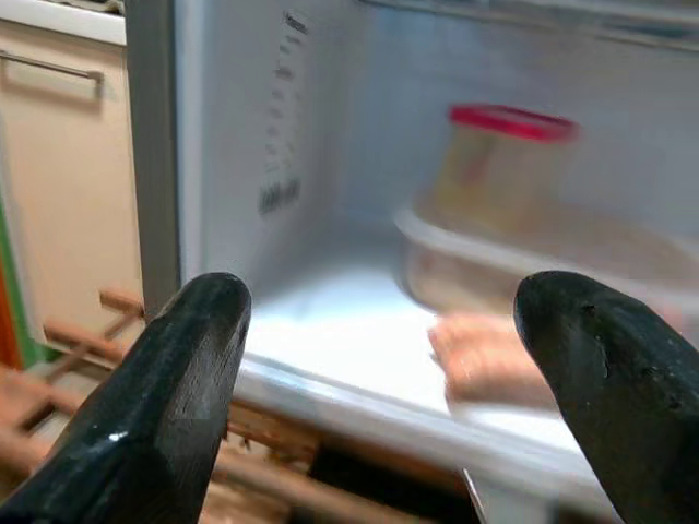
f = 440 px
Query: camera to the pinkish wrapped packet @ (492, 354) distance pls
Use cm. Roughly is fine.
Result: Around 21 centimeters
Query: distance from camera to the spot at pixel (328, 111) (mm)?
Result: Around 331 millimeters
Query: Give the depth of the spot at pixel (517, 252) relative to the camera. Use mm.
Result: Around 255 millimeters
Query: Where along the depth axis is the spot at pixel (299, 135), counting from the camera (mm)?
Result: Around 292 millimeters
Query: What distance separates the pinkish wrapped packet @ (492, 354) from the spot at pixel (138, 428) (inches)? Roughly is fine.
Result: Around 7 inches
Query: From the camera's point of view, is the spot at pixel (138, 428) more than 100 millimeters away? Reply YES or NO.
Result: NO
